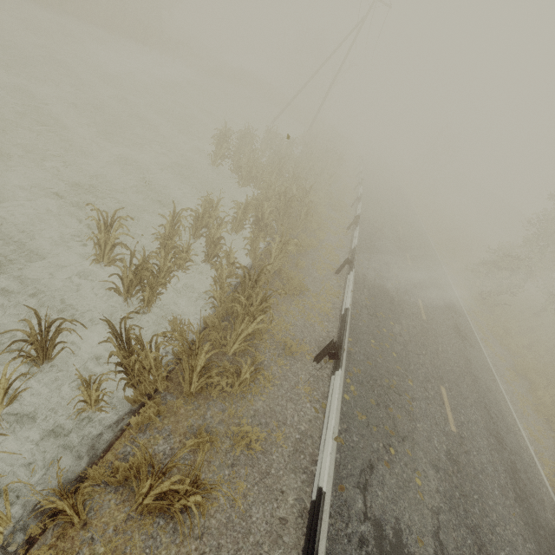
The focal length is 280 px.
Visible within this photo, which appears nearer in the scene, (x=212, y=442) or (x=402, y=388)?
(x=212, y=442)

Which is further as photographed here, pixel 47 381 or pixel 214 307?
pixel 214 307

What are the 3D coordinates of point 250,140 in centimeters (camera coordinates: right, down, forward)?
(-173, -867, 1762)

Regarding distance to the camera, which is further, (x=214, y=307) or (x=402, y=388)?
(x=402, y=388)

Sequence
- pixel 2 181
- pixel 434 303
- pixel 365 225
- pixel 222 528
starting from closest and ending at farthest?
pixel 222 528 → pixel 2 181 → pixel 434 303 → pixel 365 225

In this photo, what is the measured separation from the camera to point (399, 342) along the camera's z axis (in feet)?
31.8

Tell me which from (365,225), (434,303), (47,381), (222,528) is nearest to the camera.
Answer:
(222,528)

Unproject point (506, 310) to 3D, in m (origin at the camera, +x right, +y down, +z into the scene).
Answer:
(16.62, 2.37, 20.19)

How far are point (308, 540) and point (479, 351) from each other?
12.2m

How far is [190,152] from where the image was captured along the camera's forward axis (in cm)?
1491

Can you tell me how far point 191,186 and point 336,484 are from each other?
1182cm

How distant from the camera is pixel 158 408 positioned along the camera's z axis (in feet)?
16.0

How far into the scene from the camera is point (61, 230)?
7441 millimetres

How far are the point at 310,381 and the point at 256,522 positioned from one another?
3.11 metres

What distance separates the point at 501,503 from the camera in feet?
22.1

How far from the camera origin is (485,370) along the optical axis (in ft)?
37.4

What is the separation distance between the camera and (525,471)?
26.5 ft

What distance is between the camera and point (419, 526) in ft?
17.6

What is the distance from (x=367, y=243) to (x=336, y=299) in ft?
21.8

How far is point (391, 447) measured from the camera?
6.43 m
